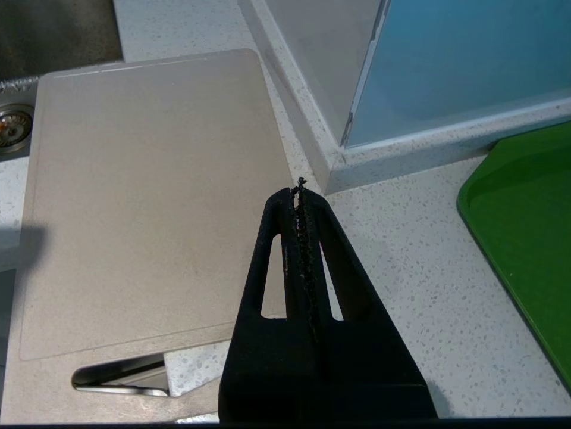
**Question:** What is the distance between the camera and the spot at (538, 204)?
**Answer:** 0.388 m

**Question:** What is the distance between the camera and the spot at (126, 267)?
**Answer:** 0.317 m

**Question:** What is the distance between the camera and the spot at (116, 347)?
**Answer:** 0.288 m

**Question:** What is the distance between the camera and the spot at (62, 232)?
**Answer:** 0.328 m

